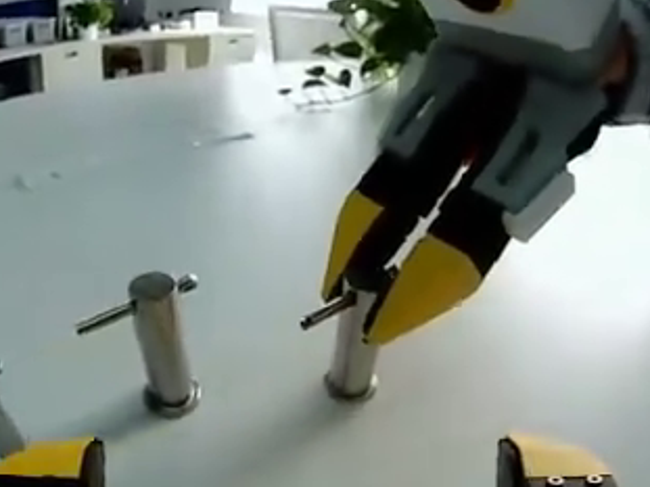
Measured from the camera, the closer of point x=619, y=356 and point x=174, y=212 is point x=619, y=356.
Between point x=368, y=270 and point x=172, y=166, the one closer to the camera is point x=368, y=270.
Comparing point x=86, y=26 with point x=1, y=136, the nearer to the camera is point x=1, y=136.
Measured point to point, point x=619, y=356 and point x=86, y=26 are 133.3 inches apart.
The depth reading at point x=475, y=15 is 5.6 inches.
